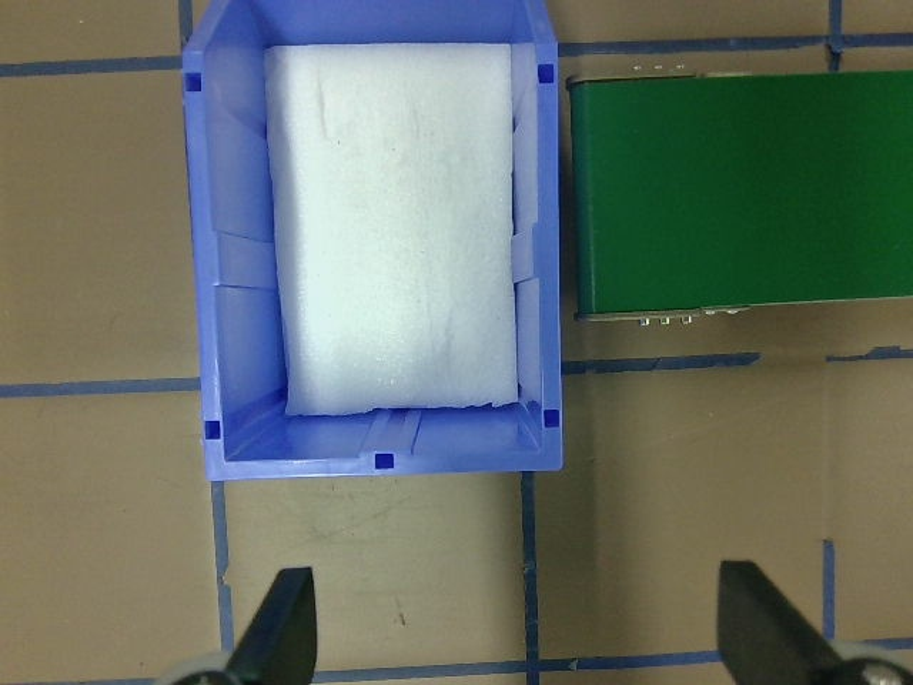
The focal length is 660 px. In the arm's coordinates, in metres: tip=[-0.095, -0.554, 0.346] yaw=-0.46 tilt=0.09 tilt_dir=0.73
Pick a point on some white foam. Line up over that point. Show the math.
White foam: pixel (391, 164)
Spot straight below the gripper: (468, 414)
Error right in the image ≈ -0.049 m
Error up in the image ≈ 0.178 m
Image right, in the arm's axes = (cos(yaw), sin(yaw)) = (cos(-0.46), sin(-0.46)) = (0.896, -0.444)
Image up, in the arm's axes = (-sin(yaw), cos(yaw)) = (0.444, 0.896)
Move = error right × image right + error up × image up = -0.049 × (0.896, -0.444) + 0.178 × (0.444, 0.896) = (0.035, 0.181) m
New position = tip + move = (-0.095, -0.554) + (0.035, 0.181) = (-0.060, -0.373) m
Length of the move = √(0.035² + 0.181²) = 0.184 m
Lined up before the move (within 0.02 m)? 0.184 ≥ 0.02, so no
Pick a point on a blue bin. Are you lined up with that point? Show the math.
Blue bin: pixel (251, 441)
Spot straight below the gripper: (468, 414)
Error right in the image ≈ -0.136 m
Error up in the image ≈ -0.006 m
Image right, in the arm's axes = (cos(yaw), sin(yaw)) = (cos(-0.46), sin(-0.46)) = (0.896, -0.444)
Image up, in the arm's axes = (-sin(yaw), cos(yaw)) = (0.444, 0.896)
Move = error right × image right + error up × image up = -0.136 × (0.896, -0.444) + (-0.006) × (0.444, 0.896) = (-0.125, 0.055) m
New position = tip + move = (-0.095, -0.554) + (-0.125, 0.055) = (-0.220, -0.499) m
Length of the move = √((-0.125)² + 0.055²) = 0.137 m
Lined up (within 0.02 m)? 0.137 ≥ 0.02, so no
